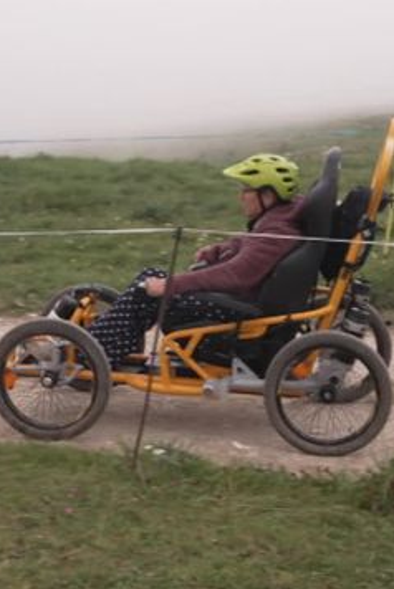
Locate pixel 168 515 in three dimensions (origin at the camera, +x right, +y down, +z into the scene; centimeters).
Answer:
(-11, 87, 406)

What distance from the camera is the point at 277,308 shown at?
5.14m

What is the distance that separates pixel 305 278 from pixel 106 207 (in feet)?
21.3

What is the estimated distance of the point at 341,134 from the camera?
1936cm

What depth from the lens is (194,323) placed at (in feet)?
17.0

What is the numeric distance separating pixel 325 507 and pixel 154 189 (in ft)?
27.3

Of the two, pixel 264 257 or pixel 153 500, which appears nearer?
pixel 153 500

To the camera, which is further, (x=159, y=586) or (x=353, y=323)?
(x=353, y=323)

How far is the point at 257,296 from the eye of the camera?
203 inches

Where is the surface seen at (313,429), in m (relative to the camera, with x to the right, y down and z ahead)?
(0.59, 0.68, 5.20)

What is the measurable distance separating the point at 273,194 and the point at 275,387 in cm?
100

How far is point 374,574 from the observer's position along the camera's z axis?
361 centimetres

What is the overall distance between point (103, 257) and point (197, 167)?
492 centimetres

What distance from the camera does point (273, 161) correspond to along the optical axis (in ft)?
17.2

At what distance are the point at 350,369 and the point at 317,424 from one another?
0.35 m

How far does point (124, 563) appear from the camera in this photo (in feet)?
11.9

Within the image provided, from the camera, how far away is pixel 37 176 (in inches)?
514

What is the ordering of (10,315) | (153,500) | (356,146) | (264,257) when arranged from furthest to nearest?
(356,146), (10,315), (264,257), (153,500)

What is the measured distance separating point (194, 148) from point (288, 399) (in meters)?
9.54

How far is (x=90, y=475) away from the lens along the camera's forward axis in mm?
4439

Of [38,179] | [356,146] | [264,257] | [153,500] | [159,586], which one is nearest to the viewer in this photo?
[159,586]

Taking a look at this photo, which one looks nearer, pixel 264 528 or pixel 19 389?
pixel 264 528

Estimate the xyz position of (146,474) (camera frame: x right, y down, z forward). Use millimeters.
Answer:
(-219, 780, 4461)
